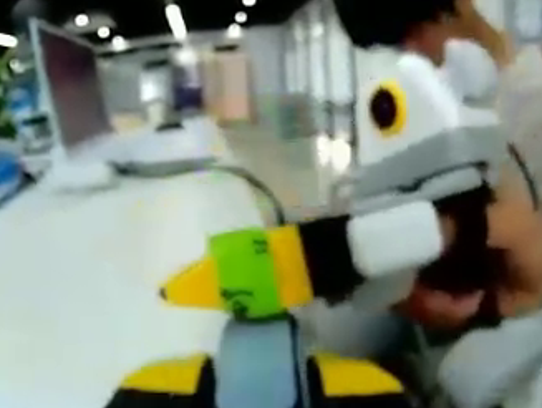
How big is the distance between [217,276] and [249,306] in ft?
0.04

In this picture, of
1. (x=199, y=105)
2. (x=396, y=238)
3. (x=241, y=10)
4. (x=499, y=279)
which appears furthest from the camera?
(x=199, y=105)

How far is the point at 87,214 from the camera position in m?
0.33

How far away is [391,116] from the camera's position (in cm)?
17.3

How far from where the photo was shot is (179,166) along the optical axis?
1.580 ft

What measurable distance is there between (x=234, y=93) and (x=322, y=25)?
2.00 metres

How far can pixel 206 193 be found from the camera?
378mm

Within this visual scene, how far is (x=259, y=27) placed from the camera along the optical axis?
18.807ft

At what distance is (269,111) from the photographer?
6007 mm

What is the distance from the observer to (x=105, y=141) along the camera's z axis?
0.68m

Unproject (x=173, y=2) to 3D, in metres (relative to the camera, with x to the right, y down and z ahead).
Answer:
(-1.542, -3.149, 4.758)

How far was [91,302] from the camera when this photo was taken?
0.584 feet

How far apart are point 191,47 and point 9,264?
246.88 inches

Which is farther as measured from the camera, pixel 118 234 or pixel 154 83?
pixel 154 83

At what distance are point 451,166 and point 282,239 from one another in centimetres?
9.1

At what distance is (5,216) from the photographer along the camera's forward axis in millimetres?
337

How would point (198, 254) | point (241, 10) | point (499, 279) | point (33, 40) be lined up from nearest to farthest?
point (499, 279)
point (198, 254)
point (33, 40)
point (241, 10)

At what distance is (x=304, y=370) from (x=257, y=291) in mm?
31

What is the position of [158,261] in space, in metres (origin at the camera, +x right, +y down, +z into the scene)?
(-0.076, 0.039, 0.229)

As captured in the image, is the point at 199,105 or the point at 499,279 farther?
the point at 199,105

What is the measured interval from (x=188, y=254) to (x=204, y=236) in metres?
0.03

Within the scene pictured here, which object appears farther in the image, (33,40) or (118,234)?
(33,40)

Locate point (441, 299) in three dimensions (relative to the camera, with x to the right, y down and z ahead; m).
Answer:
(0.086, 0.048, 0.159)
